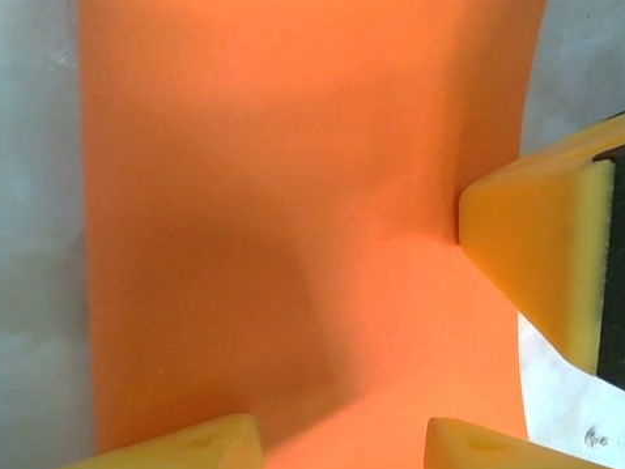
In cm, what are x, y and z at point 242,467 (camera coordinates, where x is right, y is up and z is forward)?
(-1.1, -3.8, 8.3)

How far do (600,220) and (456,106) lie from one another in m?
0.046

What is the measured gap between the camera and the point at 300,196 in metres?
0.092

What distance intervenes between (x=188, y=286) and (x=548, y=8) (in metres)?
0.100

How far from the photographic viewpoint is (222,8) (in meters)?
0.082

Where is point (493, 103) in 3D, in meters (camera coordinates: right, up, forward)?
(0.040, 0.028, 0.111)

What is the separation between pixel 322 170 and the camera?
0.094 metres

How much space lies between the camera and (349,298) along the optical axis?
0.100 metres

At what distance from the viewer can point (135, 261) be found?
80 millimetres

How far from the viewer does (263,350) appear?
9.3 centimetres

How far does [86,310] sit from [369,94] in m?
0.061

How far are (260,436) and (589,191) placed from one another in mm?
69

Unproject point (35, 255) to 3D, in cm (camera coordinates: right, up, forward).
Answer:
(-3.9, -0.3, 7.4)

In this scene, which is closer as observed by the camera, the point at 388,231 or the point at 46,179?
the point at 46,179

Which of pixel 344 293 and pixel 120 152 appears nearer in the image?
pixel 120 152

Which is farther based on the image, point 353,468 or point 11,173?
point 353,468

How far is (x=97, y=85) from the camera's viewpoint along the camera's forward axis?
75mm

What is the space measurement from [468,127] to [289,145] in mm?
42

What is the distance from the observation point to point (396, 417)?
0.358 feet

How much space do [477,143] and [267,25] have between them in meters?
0.052

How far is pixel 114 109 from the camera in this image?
0.252 ft
